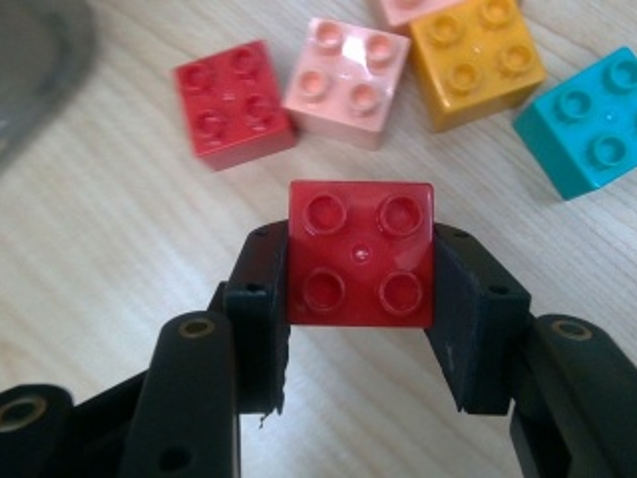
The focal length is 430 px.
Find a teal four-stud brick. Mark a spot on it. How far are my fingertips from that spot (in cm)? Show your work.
Where the fingertips would meet: at (348, 263), depth ~ 11.2 cm
Teal four-stud brick: at (604, 122), depth ~ 12.4 cm
Forward = object depth - fingertip depth = 12.4 - 11.2 = 1.2 cm
Right of the fingertips ~ 7.5 cm
Down from the fingertips ~ -4.0 cm
Distance = sqrt(forward**2 + right**2 + down**2) = sqrt(1.2**2 + 7.5**2 + (-4.0)**2) = 8.6 cm
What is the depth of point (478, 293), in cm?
7.4
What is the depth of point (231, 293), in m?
0.07
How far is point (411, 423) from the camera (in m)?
0.14
